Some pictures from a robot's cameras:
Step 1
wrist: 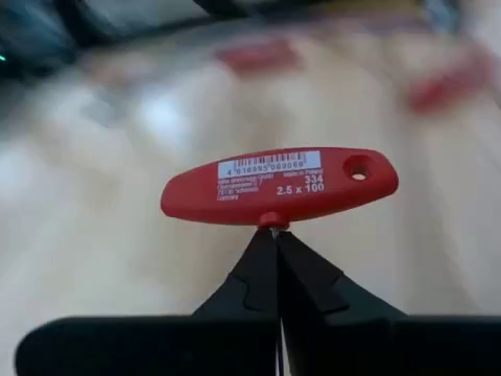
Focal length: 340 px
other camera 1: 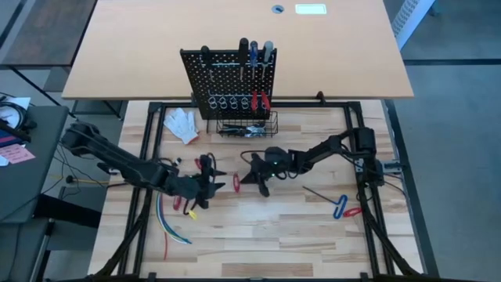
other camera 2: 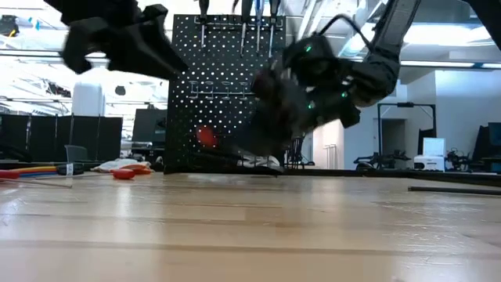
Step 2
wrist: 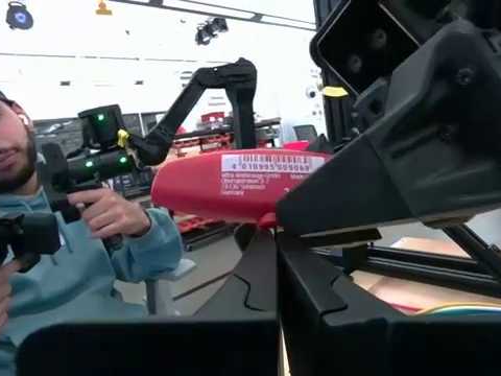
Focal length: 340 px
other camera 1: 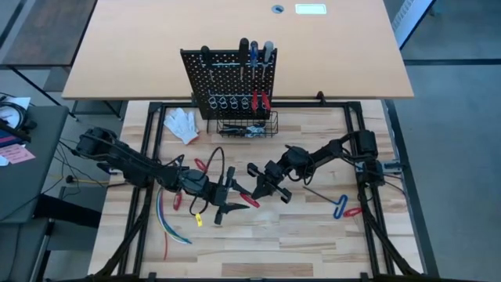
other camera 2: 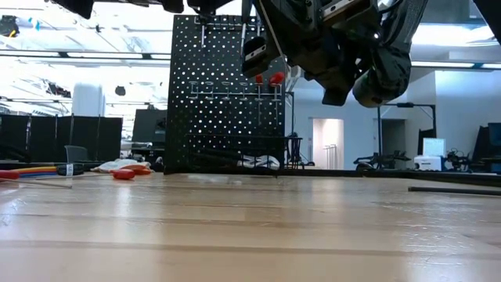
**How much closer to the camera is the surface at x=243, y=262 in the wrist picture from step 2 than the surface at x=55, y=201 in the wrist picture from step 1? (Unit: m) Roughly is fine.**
0.20 m.

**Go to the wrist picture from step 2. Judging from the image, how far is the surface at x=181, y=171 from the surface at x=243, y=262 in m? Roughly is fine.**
~0.05 m.

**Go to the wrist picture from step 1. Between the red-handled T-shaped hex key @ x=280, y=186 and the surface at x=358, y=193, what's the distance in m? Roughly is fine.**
~0.02 m.

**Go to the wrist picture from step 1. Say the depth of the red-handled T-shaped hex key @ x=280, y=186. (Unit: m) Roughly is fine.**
~0.10 m.

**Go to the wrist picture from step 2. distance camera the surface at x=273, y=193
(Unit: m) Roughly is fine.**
~0.11 m.

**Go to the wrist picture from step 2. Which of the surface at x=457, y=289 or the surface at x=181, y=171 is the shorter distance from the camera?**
The surface at x=181, y=171.

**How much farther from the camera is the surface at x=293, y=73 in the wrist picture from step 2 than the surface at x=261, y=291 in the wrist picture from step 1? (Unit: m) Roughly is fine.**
4.01 m.

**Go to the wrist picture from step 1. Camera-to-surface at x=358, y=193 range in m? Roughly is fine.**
~0.10 m.

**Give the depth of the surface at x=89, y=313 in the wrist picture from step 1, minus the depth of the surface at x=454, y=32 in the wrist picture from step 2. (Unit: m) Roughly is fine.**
0.09 m.

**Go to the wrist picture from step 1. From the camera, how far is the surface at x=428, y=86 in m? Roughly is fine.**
~0.27 m.

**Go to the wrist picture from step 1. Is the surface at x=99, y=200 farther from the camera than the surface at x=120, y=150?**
Nope.

